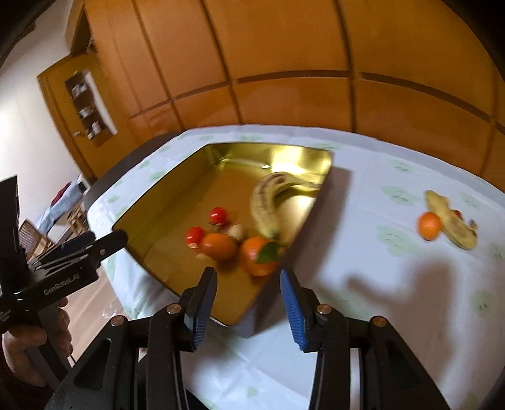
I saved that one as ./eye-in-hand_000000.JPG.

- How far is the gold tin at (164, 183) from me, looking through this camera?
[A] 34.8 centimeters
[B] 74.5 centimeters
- A
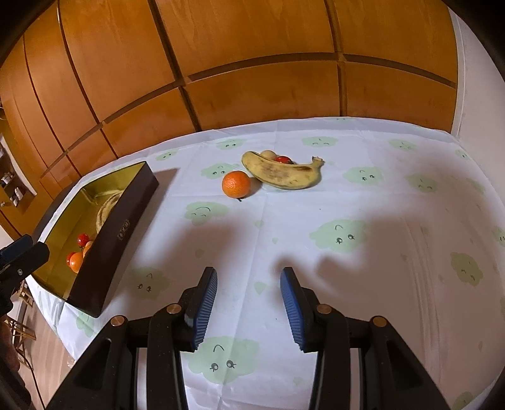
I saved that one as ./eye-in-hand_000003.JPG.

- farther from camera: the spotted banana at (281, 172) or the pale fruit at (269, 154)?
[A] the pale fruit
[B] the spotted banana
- A
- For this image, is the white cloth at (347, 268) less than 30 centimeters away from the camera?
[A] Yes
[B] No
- A
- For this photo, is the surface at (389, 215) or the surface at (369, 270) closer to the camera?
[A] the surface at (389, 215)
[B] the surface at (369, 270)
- B
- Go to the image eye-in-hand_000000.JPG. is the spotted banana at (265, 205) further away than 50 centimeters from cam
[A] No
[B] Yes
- A
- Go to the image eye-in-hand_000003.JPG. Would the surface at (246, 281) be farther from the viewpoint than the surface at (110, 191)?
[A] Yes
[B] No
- B
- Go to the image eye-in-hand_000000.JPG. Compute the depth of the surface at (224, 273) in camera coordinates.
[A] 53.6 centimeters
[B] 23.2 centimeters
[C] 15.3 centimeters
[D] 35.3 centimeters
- B
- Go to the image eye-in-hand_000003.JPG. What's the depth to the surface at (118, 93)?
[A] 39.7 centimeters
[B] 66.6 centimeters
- A
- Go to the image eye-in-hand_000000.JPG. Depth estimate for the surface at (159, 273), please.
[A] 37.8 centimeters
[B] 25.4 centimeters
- B
